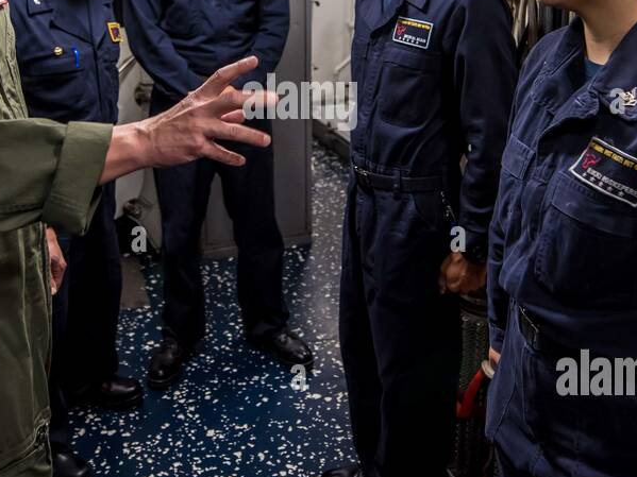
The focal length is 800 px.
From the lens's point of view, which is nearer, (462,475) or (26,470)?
(26,470)

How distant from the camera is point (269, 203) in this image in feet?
12.5

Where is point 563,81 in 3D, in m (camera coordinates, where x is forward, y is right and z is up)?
(1.63, 0.50, 0.32)

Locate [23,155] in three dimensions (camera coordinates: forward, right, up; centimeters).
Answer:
(133, -49, 14)

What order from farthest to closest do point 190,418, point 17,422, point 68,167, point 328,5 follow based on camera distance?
point 328,5 → point 190,418 → point 17,422 → point 68,167

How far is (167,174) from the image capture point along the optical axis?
3685 millimetres

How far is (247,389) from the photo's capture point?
11.8 feet

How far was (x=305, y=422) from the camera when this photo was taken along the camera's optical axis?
3.34 m

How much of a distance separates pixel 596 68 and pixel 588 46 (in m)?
0.05

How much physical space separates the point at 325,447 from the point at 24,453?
1.66 meters

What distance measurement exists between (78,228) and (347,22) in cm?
630

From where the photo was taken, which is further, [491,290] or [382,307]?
[382,307]

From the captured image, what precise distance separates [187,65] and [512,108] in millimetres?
1970

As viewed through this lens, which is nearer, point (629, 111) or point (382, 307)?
point (629, 111)

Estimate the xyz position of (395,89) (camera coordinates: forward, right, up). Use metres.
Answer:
(2.35, 0.23, 0.44)

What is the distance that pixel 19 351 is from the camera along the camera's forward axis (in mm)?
1645

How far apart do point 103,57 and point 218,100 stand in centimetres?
207

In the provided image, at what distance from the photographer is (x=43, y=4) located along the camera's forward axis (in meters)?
3.05

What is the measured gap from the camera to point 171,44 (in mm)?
3637

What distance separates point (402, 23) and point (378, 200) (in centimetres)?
53

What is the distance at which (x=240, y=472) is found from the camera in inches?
119

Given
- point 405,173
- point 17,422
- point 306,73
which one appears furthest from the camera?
point 306,73

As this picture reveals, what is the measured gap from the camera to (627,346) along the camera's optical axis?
1.44m
